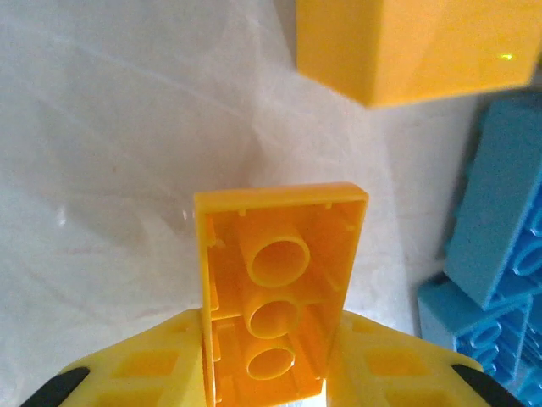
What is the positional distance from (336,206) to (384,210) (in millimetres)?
43

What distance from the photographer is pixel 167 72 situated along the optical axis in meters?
0.069

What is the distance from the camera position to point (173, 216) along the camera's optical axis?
0.284ft

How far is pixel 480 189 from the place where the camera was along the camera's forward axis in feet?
0.326

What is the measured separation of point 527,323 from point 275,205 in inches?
5.00

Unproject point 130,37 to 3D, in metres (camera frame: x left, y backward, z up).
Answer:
(0.026, -0.064, 0.032)

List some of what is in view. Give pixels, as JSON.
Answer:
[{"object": "yellow brick", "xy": [279, 246]}]

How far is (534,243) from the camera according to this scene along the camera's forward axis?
100mm

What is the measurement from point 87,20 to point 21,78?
1.7 centimetres

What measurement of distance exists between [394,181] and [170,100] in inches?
2.70

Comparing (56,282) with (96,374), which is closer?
(96,374)

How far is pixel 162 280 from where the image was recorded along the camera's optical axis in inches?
3.78

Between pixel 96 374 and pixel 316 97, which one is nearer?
pixel 96 374

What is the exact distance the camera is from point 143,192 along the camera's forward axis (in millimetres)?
81

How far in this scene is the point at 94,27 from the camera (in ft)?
0.202

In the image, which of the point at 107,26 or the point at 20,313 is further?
the point at 20,313

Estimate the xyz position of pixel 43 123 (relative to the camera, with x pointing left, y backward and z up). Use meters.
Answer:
(0.046, -0.067, 0.017)

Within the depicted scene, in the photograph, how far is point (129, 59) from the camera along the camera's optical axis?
0.216ft
